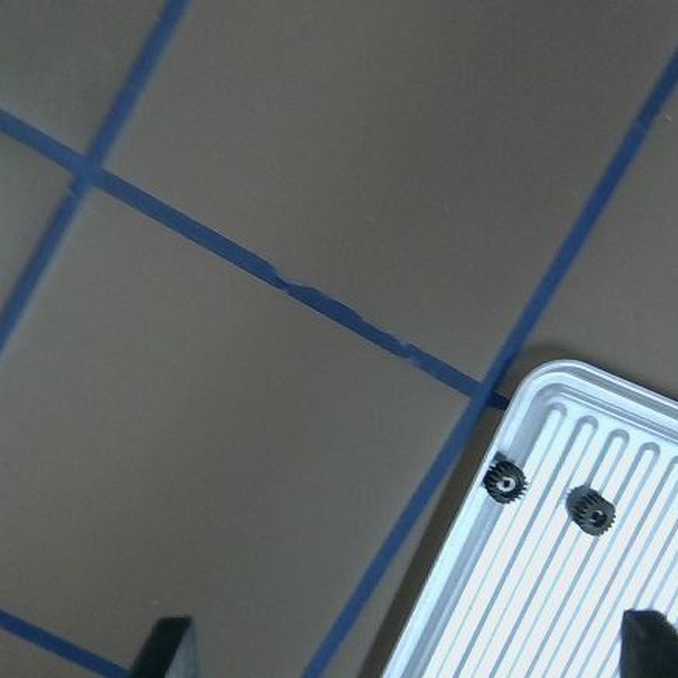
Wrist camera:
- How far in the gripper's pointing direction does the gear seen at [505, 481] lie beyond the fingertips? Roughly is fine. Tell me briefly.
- Approx. 0.24 meters.
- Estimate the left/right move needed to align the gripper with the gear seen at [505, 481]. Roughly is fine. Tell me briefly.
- 0.07 meters to the right or so.
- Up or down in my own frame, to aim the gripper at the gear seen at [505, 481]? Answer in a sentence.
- It's down.
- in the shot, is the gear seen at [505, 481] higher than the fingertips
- Yes.
